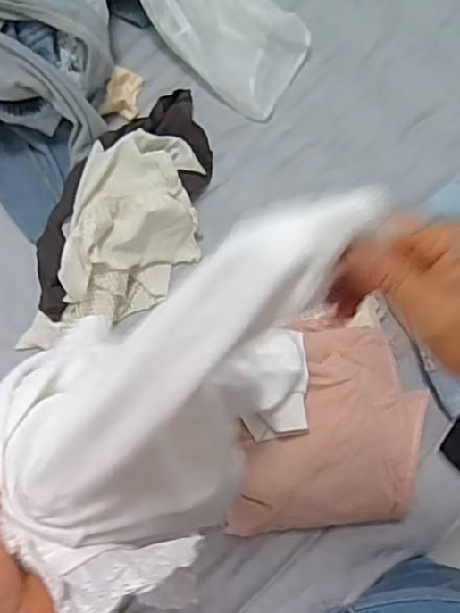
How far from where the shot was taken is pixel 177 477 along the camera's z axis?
42.5 cm

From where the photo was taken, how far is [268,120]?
2.934 feet

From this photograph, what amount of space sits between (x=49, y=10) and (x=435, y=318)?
660mm

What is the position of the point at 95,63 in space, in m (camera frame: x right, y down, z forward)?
(-0.163, -0.283, 0.805)

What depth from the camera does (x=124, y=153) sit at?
0.79m

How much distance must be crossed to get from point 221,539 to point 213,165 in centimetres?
48.2

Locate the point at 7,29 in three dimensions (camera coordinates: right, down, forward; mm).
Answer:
(-263, -317, 792)

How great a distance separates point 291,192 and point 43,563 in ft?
2.01

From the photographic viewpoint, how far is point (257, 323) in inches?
11.26

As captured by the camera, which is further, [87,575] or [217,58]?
[217,58]

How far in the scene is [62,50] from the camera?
2.642 ft

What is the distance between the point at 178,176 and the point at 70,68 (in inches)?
7.08

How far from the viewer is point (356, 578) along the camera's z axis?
0.73 meters

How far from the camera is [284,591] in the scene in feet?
2.37

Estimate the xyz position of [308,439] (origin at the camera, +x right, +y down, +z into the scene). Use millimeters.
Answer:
(88, 156, 711)

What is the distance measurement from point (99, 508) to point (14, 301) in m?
0.52

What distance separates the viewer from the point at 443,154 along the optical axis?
34.35 inches

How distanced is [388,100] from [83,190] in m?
0.43

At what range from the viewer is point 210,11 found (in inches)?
35.16
